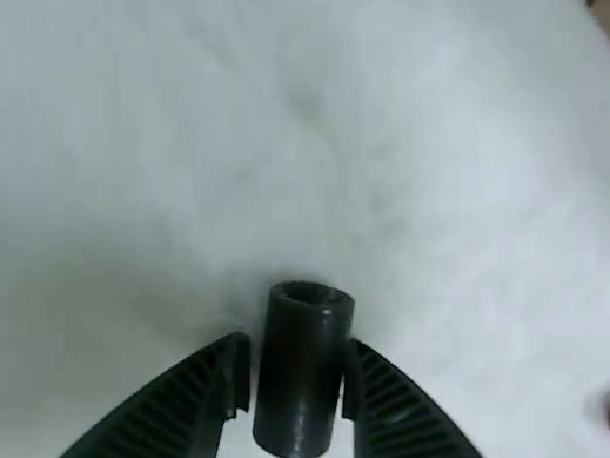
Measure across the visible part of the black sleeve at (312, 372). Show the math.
Actual span ≈ 1.9 cm
Endpoints: (259, 365), (342, 376)
Span in pixels = √((342 − 259)² + (376 − 365)²) = 84 px
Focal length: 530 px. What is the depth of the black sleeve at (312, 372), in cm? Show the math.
Depth = focal length × actual span ÷ span in pixels = 530 × 1.9 ÷ 84 = 12.0 cm
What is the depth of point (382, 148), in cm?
10.9
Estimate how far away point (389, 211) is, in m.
0.11
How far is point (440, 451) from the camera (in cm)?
9.2
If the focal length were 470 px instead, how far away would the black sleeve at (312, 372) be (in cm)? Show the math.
Depth = focal length × actual span ÷ span in pixels = 470 × 1.9 ÷ 84 = 10.6 cm
